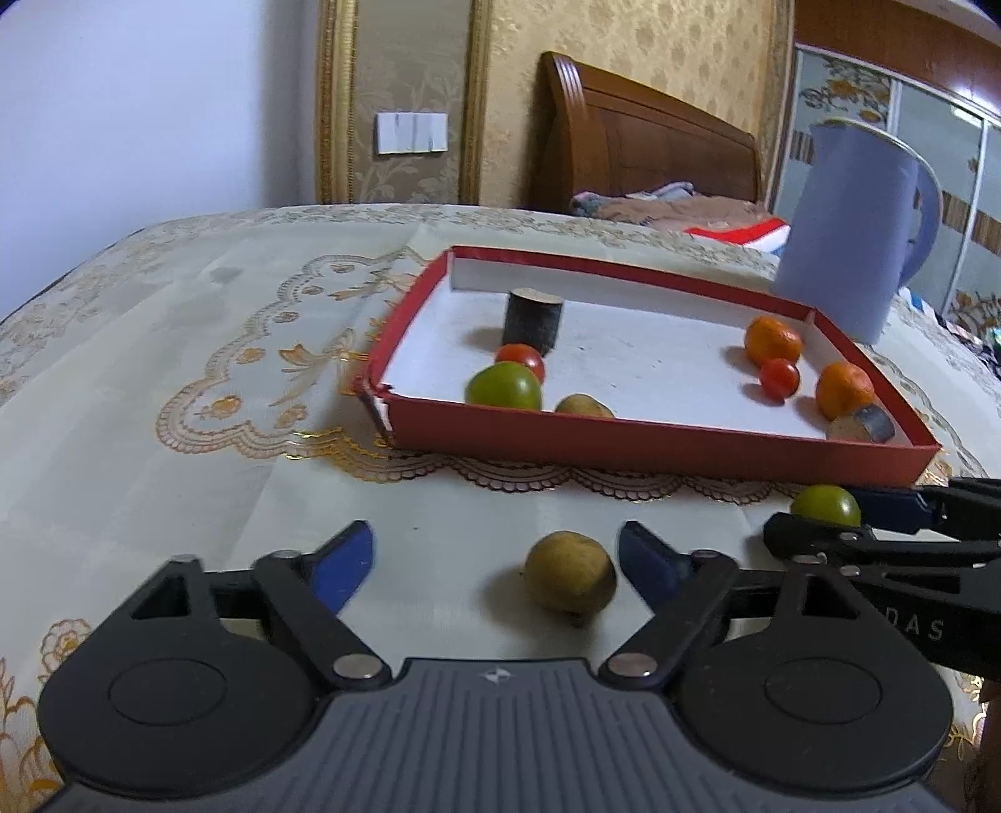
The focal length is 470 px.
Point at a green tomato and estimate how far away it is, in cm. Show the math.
Pixel: (508, 385)
Edges: (470, 380), (540, 387)
Size in the image = √((540 − 470)² + (387 − 380)²) = 70 px
Physical size ≈ 3.0 cm
Distance from the camera = focal length × physical size / size in the image = 470 × 3.0 / 70 = 20.1 cm
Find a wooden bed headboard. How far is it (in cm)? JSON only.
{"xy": [620, 136], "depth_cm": 119.8}
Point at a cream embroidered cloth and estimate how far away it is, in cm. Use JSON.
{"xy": [175, 410], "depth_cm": 20.8}
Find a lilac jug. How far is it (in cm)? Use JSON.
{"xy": [849, 255], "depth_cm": 35.4}
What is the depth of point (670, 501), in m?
0.190
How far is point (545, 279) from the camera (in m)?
0.336
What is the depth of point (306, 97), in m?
0.682
